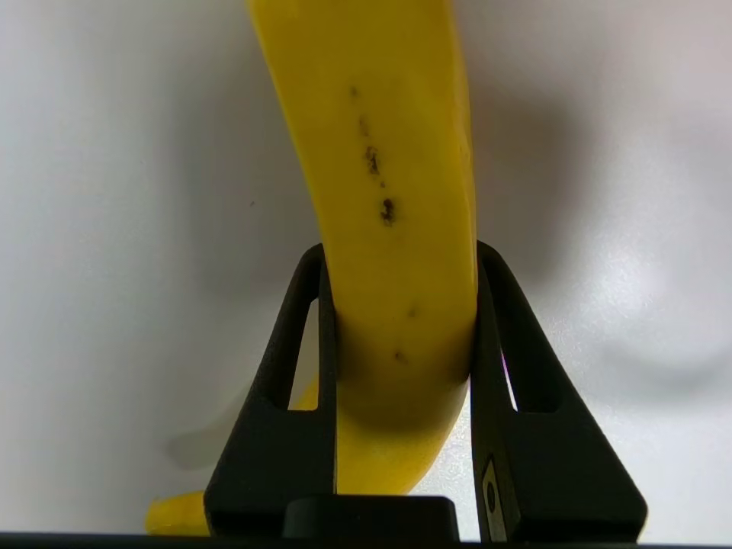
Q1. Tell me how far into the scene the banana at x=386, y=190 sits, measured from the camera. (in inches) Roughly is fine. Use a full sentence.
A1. The banana at x=386, y=190 has a depth from the camera of 3 in.

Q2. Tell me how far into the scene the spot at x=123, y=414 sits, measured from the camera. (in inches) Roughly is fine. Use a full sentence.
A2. The spot at x=123, y=414 has a depth from the camera of 6 in.

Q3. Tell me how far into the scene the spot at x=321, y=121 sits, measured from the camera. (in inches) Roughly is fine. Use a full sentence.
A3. The spot at x=321, y=121 has a depth from the camera of 3 in.

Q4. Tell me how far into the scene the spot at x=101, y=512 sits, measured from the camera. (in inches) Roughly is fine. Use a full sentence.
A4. The spot at x=101, y=512 has a depth from the camera of 6 in.

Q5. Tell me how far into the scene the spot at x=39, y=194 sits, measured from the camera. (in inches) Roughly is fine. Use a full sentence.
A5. The spot at x=39, y=194 has a depth from the camera of 5 in.

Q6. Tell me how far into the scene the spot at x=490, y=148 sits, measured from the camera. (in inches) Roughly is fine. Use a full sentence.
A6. The spot at x=490, y=148 has a depth from the camera of 5 in.

